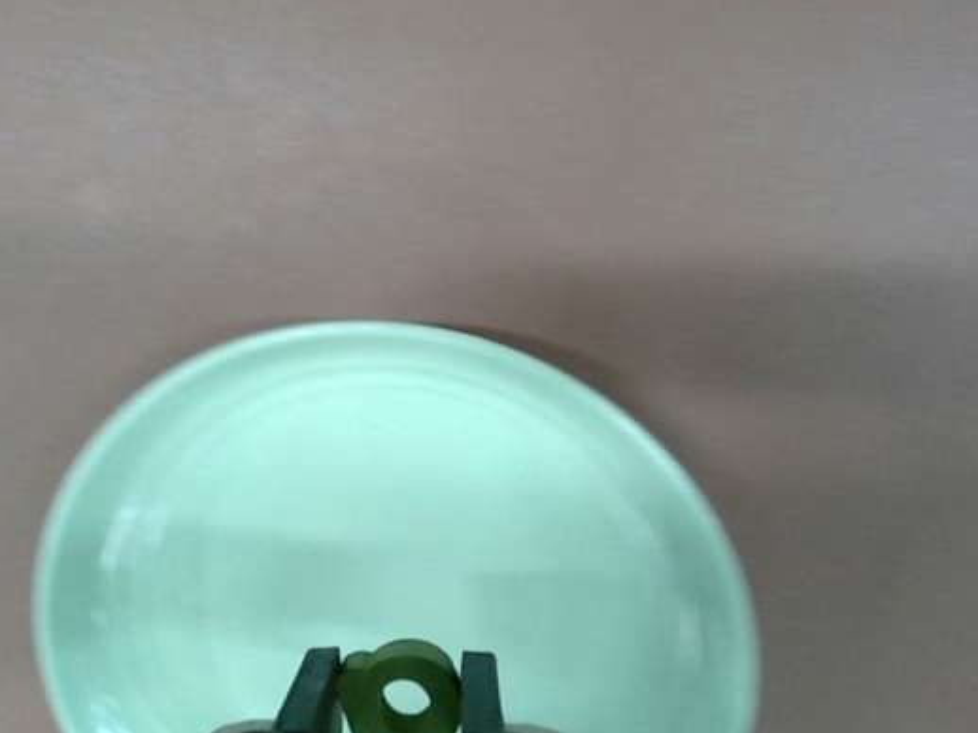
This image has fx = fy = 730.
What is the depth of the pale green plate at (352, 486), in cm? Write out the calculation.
Actual size ≈ 18.2 cm
Opposite edges: (44, 536), (734, 562)
Apparent size = √((734 − 44)² + (562 − 536)²) = 690 px
Distance from the camera = focal length × actual size / apparent size = 730 × 18.2 / 690 = 19.3 cm
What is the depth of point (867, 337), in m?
0.19
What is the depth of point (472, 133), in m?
0.19
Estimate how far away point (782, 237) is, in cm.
18.6
